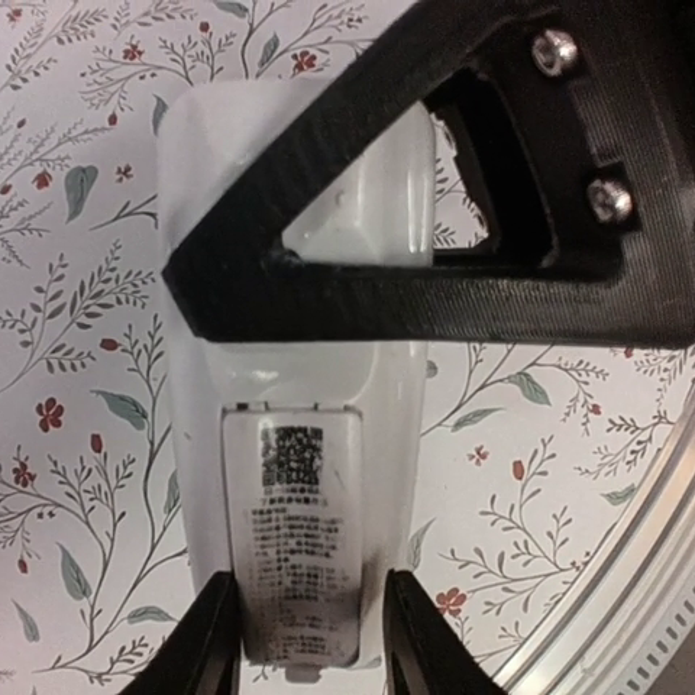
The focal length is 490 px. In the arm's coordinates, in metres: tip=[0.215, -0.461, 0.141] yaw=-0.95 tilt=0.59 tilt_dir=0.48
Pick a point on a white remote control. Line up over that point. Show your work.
White remote control: at (287, 478)
Going straight down, the gripper lands at: (313, 596)
Error right in the image: about -0.006 m
Error up in the image: about 0.026 m
Image right, in the arm's axes = (cos(yaw), sin(yaw)) = (cos(-0.95), sin(-0.95)) = (0.582, -0.813)
Image up, in the arm's axes = (-sin(yaw), cos(yaw)) = (0.813, 0.582)
Move = error right * image right + error up * image up = -0.006 * (0.582, -0.813) + 0.026 * (0.813, 0.582) = (0.018, 0.020) m
Target = tip + move = (0.215, -0.461) + (0.018, 0.020) = (0.233, -0.441) m
Distance to move = sqrt(0.018^2 + 0.020^2) = 0.027 m
Lined up before the move (within 0.02 m)? 0.027 >= 0.02, so no
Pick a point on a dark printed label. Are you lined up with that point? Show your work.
Dark printed label: at (291, 558)
Going straight down, the gripper lands at: (313, 596)
Error right in the image: about -0.005 m
Error up in the image: about 0.011 m
Image right, in the arm's axes = (cos(yaw), sin(yaw)) = (cos(-0.95), sin(-0.95)) = (0.582, -0.813)
Image up, in the arm's axes = (-sin(yaw), cos(yaw)) = (0.813, 0.582)
Move = error right * image right + error up * image up = -0.005 * (0.582, -0.813) + 0.011 * (0.813, 0.582) = (0.006, 0.010) m
Target = tip + move = (0.215, -0.461) + (0.006, 0.010) = (0.221, -0.451) m
Distance to move = sqrt(0.006^2 + 0.010^2) = 0.012 m
Lined up (within 0.02 m)? 0.012 < 0.02, so yes
